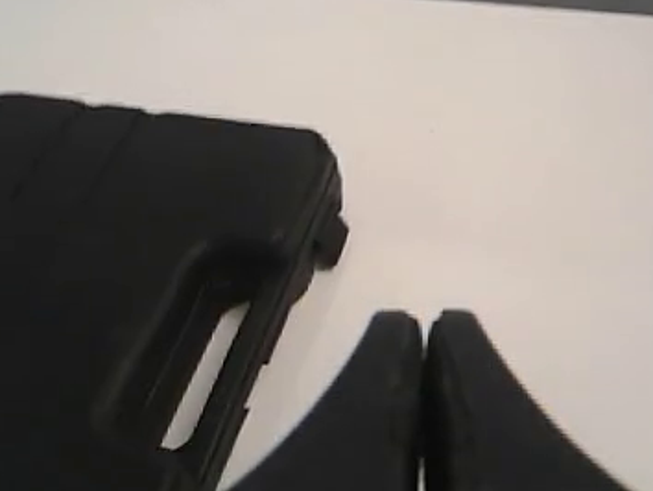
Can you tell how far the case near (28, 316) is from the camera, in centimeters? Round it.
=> 45 centimeters.
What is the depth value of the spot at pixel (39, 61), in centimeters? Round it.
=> 66 centimeters.
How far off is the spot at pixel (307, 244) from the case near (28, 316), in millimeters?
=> 135 millimeters.
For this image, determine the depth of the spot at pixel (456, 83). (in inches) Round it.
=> 23 inches.
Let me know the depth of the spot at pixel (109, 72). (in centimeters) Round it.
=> 64 centimeters.
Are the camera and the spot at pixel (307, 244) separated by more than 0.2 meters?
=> Yes.
